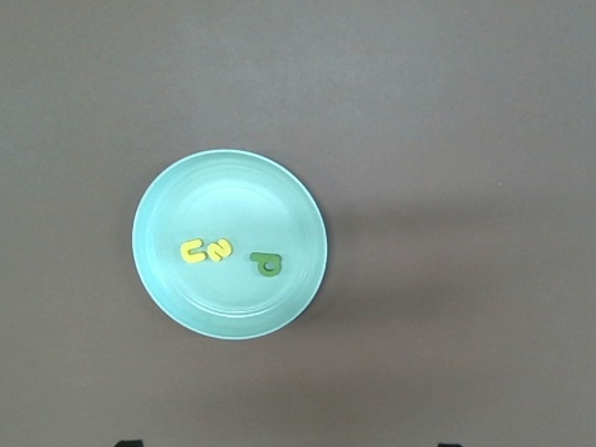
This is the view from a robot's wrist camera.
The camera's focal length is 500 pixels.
<question>Give me the width of the blue plate @ [230, 247], please.
[a] 0.20m
[b] 0.13m</question>
<answer>a</answer>
<question>What's the depth to the blue plate @ [230, 247]?
[a] 0.52m
[b] 0.80m</question>
<answer>a</answer>
